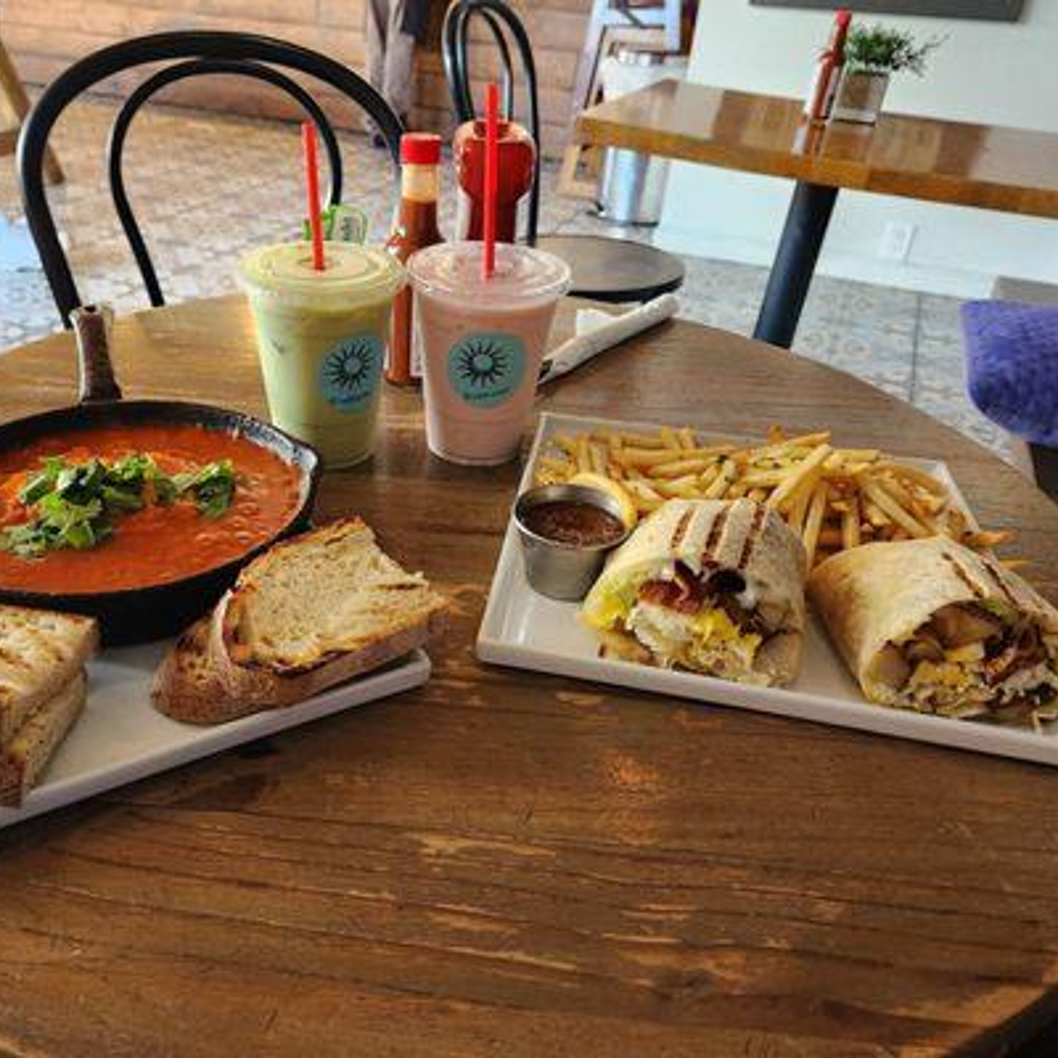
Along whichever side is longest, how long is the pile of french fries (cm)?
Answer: It's 26.7 cm long.
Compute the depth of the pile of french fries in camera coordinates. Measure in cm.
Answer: About 72.8 cm.
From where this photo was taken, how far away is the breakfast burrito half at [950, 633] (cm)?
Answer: The depth is 61.6 cm.
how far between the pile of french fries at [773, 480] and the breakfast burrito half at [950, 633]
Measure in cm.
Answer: Looks like 14.7 cm.
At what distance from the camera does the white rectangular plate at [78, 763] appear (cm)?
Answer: Depth: 54.6 cm.
